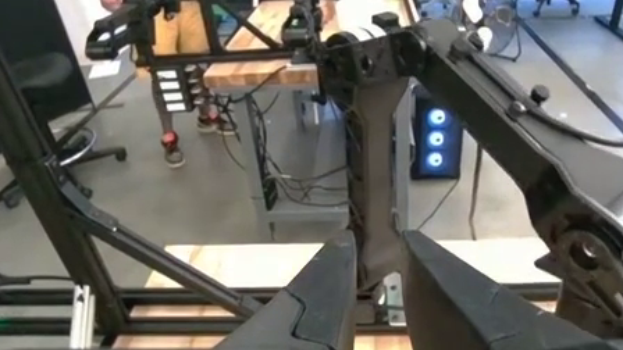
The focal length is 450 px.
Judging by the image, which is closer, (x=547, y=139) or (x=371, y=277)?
(x=547, y=139)

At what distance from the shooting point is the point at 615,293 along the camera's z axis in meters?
0.251

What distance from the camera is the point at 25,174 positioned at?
0.516 meters

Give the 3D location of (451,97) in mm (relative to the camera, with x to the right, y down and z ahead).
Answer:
(104, -57, 330)

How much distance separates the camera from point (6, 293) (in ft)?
2.437

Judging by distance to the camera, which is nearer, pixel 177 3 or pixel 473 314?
pixel 473 314

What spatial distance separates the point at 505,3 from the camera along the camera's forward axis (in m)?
3.826

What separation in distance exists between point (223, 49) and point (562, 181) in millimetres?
1532

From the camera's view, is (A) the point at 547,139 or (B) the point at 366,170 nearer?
(A) the point at 547,139

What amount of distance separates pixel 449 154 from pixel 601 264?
2.047m

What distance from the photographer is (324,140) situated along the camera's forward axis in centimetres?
248.9

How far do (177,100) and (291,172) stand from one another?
0.697 metres

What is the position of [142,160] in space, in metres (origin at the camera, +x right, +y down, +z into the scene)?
(-1.001, -0.088, 2.769)

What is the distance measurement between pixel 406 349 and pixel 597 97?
3081mm

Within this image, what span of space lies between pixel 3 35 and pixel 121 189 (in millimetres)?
1202

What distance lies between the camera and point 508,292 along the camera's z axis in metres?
0.073

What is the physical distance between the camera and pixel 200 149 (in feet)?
9.160

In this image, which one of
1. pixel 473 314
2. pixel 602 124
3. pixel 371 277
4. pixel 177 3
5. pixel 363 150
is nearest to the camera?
pixel 473 314

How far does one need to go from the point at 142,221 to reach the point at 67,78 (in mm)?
927

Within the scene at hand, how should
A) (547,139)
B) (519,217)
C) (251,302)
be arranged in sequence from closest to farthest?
(547,139)
(251,302)
(519,217)

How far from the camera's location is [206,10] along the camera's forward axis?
157.2 cm

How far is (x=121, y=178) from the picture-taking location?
102.76 inches

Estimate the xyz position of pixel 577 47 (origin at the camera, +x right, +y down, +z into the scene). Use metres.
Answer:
(2.304, -1.102, 3.741)
